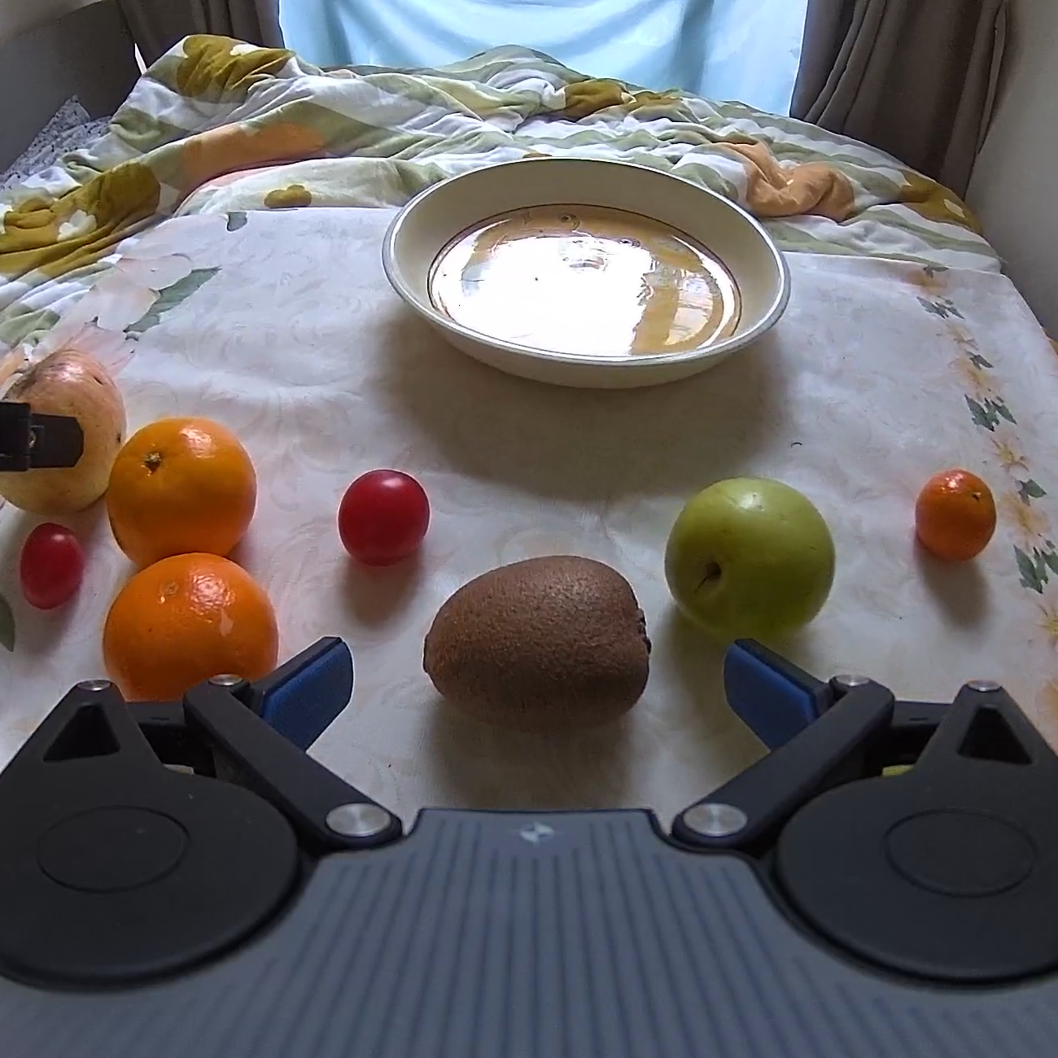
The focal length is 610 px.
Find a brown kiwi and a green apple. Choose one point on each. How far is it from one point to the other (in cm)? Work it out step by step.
Brown kiwi: at (539, 633), depth: about 15.5 cm
Green apple: at (750, 556), depth: about 16.3 cm
Gap across the image: about 6.3 cm
Depth gap = 16.3 - 15.5 = 0.8 cm
Straight-line distance = sqrt(gap across the image^2 + depth gap^2) = sqrt(6.3^2 + 0.8^2) = 6.4 cm
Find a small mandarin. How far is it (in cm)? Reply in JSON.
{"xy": [955, 513], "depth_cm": 19.5}
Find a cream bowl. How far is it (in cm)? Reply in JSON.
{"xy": [762, 245], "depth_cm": 28.2}
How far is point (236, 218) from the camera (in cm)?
36.2
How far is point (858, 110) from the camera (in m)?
1.015
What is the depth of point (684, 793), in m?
0.163
